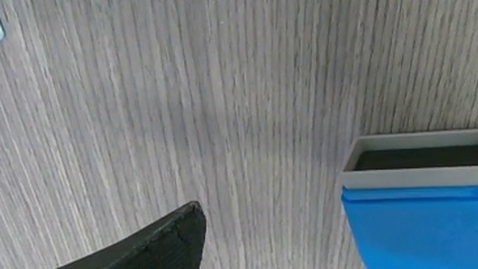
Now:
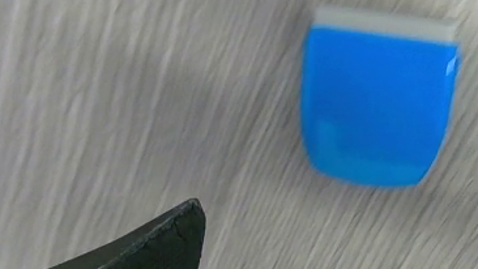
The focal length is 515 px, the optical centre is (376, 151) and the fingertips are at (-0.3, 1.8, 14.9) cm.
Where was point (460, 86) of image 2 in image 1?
out of view
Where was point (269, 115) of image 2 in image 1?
[340, 232]
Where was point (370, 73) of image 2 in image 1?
[413, 226]
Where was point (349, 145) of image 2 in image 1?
out of view
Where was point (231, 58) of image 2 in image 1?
[289, 192]
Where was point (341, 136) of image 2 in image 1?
out of view
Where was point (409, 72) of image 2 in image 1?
[452, 220]
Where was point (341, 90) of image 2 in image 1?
[390, 242]
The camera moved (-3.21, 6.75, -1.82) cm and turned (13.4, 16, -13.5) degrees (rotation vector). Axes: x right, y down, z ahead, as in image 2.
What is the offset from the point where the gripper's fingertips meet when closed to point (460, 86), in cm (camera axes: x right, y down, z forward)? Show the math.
Match in image 1: out of view, so can't triangulate
Estimated depth ≈ 16.1 cm
Right of the camera = (x − centre x) × depth ÷ focal length = (460 − 376) × 16.1 ÷ 515 = 2.6 cm
Down from the camera = (y − centre y) × depth ÷ focal length = (86 − 151) × 16.1 ÷ 515 = -2.0 cm
Offset = (right, down, depth) − fingertips = (2.6, -2.0, 16.1) − (-0.3, 1.8, 14.9) = (2.9, -3.8, 1.2) cm
Between the fingers? no
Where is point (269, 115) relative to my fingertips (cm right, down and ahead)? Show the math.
Match in image 1: (340, 232)
Lens distortion: small
Without the rotation = (340, 232) rotated by (-13.4, -16, 13.5) degrees = (145, 342)
Parallax in y = 342 − 115 = 227 px
Pixels from centre = 342 − 151 = 191 px
Depth = (focal length × move down − pixels from centre × move ahead) ÷ parallax = (515 × 6.75 − 191 × (-1.82)) ÷ 227 = (3476.25 − (-347.62)) ÷ 227 = 3823.87 ÷ 227 = 16.8 cm
Right of the camera = (x − centre x) × depth ÷ focal length = (269 − 376) × 16.8 ÷ 515 = -3.5 cm
Down from the camera = (y − centre y) × depth ÷ focal length = (115 − 151) × 16.8 ÷ 515 = -1.2 cm
Offset = (right, down, depth) − fingertips = (-3.5, -1.2, 16.8) − (-0.3, 1.8, 14.9) = (-3.2, -3.0, 1.9) cm
Between the fingers? no
